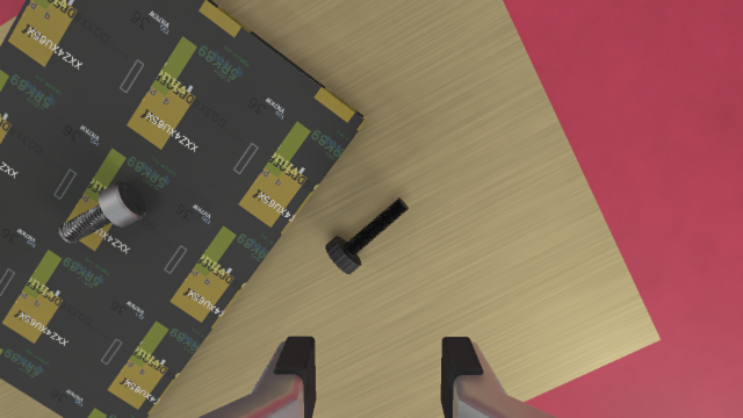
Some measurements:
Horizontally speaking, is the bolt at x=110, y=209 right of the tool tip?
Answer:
no
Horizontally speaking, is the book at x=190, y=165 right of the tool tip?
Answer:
no
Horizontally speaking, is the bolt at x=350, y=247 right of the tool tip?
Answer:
no
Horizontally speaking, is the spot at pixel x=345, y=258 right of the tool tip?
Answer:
no
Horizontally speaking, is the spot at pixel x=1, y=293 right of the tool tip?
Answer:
no
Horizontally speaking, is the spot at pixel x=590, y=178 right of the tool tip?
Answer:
yes
